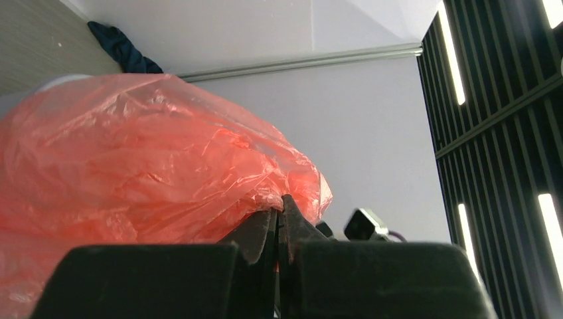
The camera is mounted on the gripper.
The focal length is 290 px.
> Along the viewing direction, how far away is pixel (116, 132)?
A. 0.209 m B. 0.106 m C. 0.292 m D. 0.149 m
D
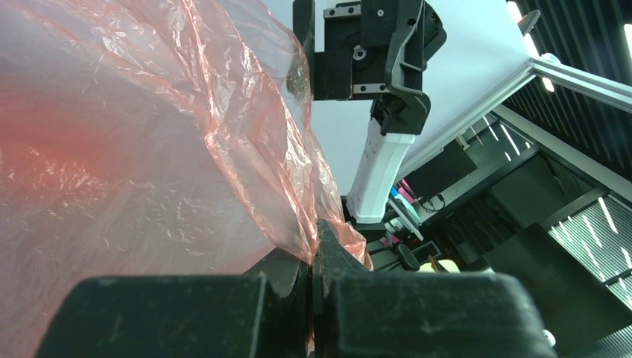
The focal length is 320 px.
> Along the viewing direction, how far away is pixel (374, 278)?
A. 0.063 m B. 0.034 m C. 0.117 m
B
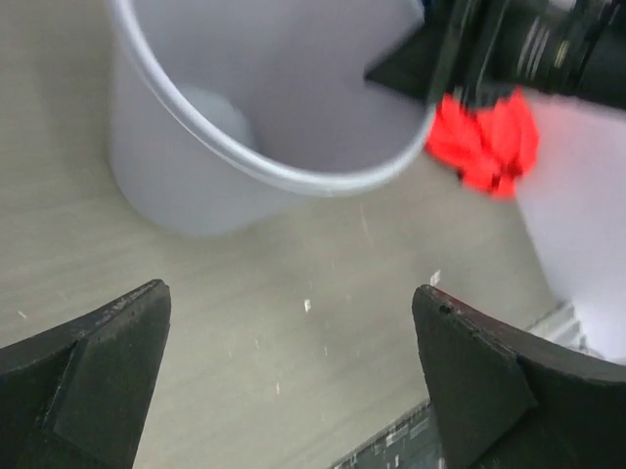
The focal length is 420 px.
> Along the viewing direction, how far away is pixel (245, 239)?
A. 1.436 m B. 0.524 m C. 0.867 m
B
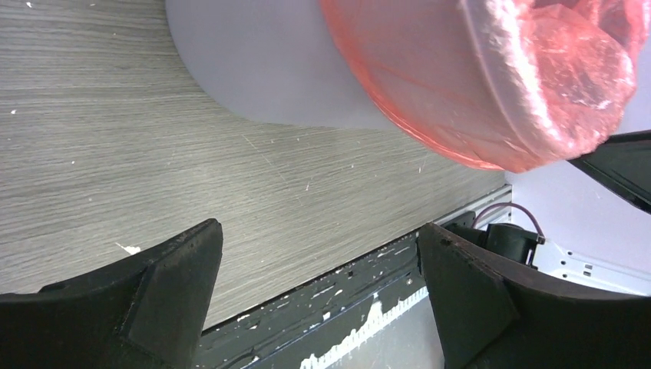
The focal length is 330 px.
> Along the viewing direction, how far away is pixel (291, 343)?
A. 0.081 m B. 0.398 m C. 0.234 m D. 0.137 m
B
